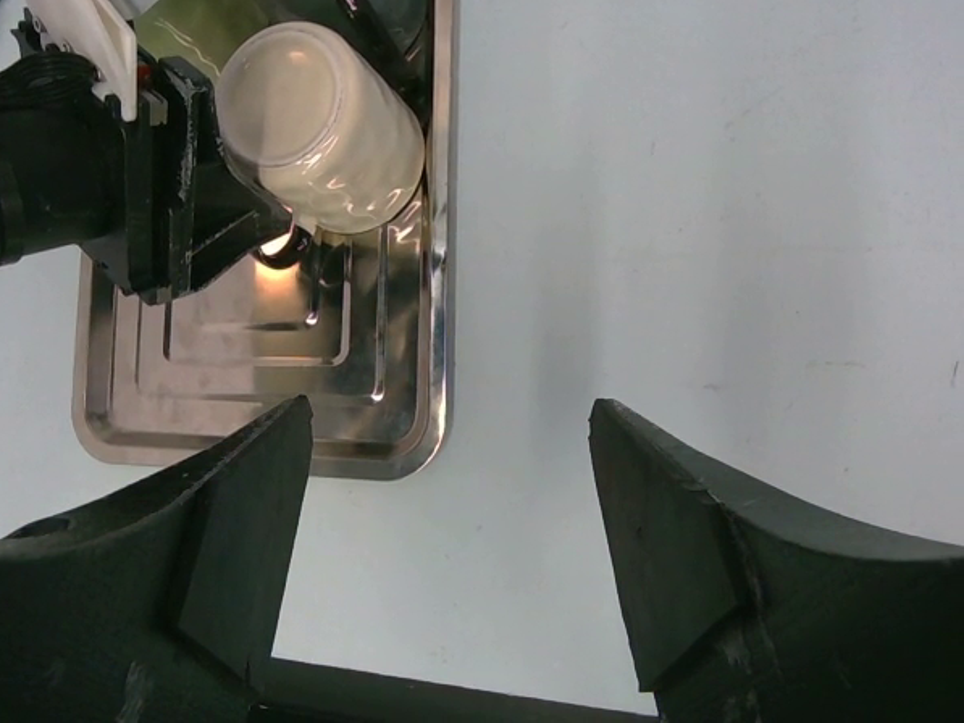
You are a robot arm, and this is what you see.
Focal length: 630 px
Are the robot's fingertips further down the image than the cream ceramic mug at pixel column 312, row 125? Yes.
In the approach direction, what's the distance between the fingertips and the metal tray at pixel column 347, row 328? 15.7 centimeters.
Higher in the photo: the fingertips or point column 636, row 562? The fingertips.
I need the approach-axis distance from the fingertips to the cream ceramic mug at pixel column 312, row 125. 17.4 centimeters.
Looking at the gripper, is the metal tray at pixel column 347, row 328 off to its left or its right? Left.
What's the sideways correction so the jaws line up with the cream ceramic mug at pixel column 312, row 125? 6.3 centimeters left.
